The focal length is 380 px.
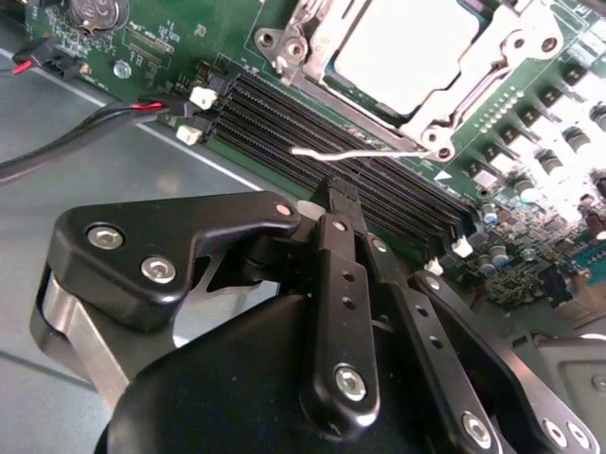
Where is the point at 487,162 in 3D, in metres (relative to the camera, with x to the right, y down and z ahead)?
(0.086, -0.029, 0.173)

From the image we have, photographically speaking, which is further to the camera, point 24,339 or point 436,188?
point 436,188

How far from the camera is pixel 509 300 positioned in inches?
9.17

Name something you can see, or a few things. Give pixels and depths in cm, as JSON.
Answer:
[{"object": "shut cpu cover", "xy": [479, 81], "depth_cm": 14.7}, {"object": "loose locking lever", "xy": [352, 150], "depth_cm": 17.7}]

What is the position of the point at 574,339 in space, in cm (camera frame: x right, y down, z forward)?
(13.7, 5.8, 18.6)

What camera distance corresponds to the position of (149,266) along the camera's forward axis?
0.073 meters

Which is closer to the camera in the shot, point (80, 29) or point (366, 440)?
point (366, 440)

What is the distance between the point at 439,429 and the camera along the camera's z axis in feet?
0.212

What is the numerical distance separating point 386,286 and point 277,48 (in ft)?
0.347

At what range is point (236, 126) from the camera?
17.6 cm

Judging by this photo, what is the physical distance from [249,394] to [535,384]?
0.074 metres

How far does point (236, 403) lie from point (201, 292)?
47 millimetres

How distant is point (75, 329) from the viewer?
0.234ft

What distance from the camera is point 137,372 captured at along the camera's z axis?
6.3 cm

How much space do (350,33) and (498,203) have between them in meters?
0.113

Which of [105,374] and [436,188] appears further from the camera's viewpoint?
[436,188]

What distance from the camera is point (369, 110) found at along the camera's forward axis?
163mm

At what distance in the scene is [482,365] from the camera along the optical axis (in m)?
0.097
